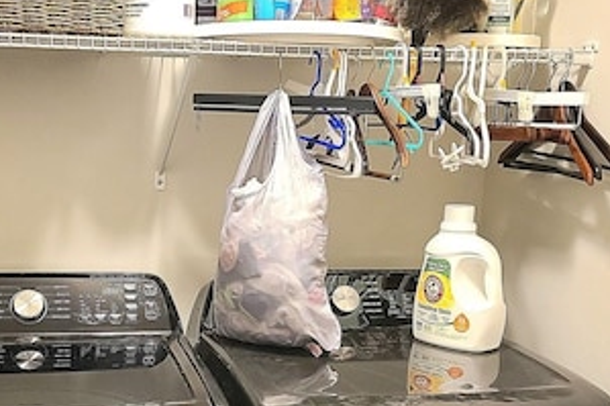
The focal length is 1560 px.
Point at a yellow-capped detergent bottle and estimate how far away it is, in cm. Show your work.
Position in the image: (460, 286)
Endpoints: (458, 205), (462, 349)
Apparent span = √((462 - 458)² + (349 - 205)²) = 144 px
Physical span ≈ 28.5 cm
Depth = focal length × physical span / apparent span = 1560 × 28.5 / 144 = 308.8 cm
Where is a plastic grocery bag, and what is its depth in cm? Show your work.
Position in the image: (274, 243)
Endpoints: (274, 92), (276, 345)
Apparent span = √((276 - 274)² + (345 - 92)²) = 253 px
Physical span ≈ 47.4 cm
Depth = focal length × physical span / apparent span = 1560 × 47.4 / 253 = 292.3 cm
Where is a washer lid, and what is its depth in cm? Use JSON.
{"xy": [25, 392], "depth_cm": 275.0}
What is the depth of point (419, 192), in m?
3.458
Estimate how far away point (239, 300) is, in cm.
299.7
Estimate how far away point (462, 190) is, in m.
3.475
